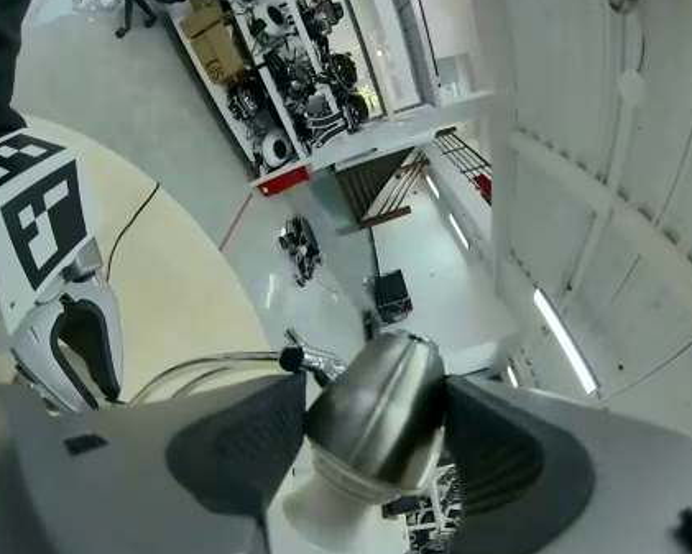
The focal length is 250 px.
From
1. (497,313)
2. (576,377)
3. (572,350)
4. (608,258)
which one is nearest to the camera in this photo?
(608,258)

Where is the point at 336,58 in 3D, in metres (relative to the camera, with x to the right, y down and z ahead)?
(-0.130, -1.716, 1.546)

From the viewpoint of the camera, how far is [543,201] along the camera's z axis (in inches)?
88.52

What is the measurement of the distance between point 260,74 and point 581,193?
273.5cm

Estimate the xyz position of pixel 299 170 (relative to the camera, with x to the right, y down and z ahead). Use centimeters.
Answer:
(-46.5, -102.7, 227.3)

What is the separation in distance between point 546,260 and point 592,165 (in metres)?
1.58

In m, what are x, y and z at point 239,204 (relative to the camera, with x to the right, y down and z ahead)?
(-0.934, -0.608, 2.032)

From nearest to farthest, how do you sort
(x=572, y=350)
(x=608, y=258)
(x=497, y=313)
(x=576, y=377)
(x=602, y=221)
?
(x=602, y=221) → (x=608, y=258) → (x=572, y=350) → (x=576, y=377) → (x=497, y=313)

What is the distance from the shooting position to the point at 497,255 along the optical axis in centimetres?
374.1

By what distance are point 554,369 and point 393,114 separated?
4314 millimetres

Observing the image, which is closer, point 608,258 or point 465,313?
point 608,258

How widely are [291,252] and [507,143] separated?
2.88 metres

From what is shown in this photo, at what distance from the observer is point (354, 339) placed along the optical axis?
12.990ft

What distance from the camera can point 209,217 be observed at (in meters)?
1.66

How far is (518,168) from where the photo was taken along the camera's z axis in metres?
2.53

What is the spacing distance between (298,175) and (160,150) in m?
1.27

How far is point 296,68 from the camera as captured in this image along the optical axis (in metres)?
1.69

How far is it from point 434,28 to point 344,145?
6.47 metres

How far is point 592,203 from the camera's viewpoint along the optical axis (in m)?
1.27

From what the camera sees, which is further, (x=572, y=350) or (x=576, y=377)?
(x=576, y=377)

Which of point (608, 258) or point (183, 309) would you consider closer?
point (183, 309)

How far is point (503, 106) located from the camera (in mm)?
2020

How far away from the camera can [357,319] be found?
174.68 inches
